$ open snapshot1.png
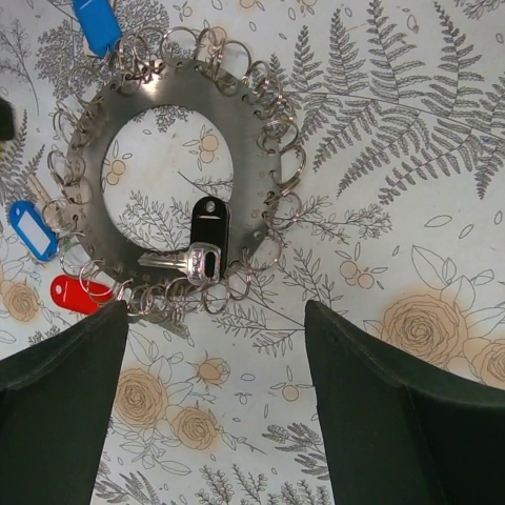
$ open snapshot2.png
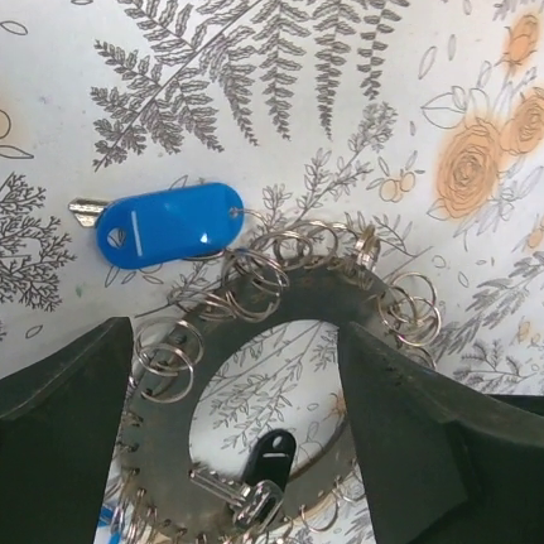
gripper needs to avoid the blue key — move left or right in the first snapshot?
right
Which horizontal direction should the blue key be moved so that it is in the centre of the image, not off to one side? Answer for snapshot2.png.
right
